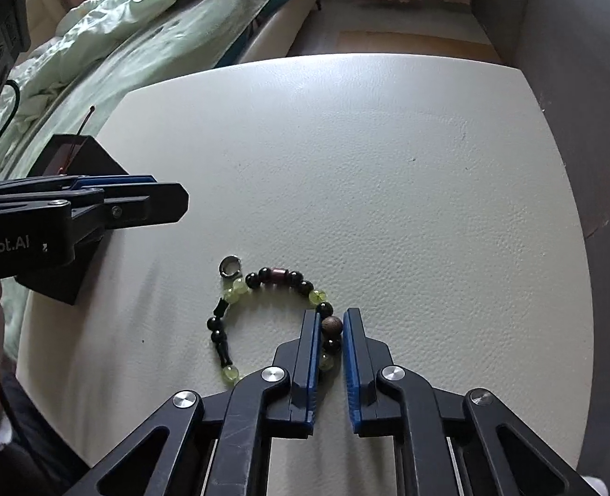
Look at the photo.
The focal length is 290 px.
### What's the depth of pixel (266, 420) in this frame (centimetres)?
Depth: 7 centimetres.

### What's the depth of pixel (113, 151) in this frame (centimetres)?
Depth: 23 centimetres.

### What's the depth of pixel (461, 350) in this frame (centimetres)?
Depth: 11 centimetres.

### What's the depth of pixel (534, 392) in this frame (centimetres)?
Depth: 9 centimetres.

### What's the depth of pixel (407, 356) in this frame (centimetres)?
Depth: 11 centimetres.

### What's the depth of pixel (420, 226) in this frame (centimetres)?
Depth: 13 centimetres.

